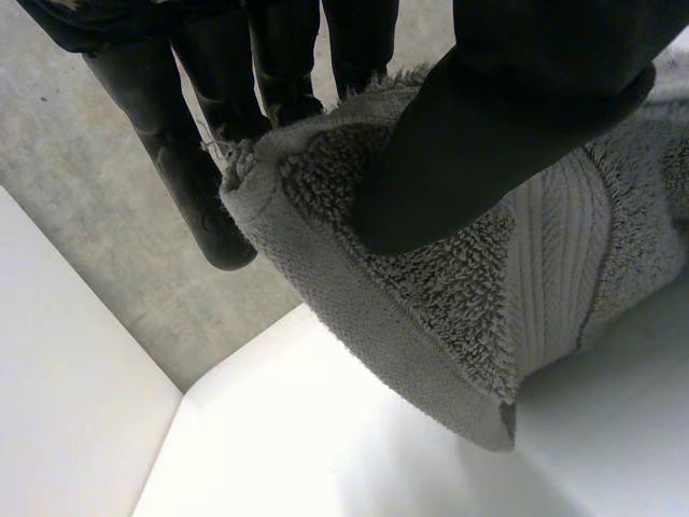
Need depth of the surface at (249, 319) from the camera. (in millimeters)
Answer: 701 mm
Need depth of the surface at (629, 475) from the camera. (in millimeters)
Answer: 161 mm
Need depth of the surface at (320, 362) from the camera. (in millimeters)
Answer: 448 mm
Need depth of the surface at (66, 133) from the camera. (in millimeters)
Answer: 612 mm
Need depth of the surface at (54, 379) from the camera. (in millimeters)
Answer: 452 mm
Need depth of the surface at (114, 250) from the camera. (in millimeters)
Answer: 647 mm
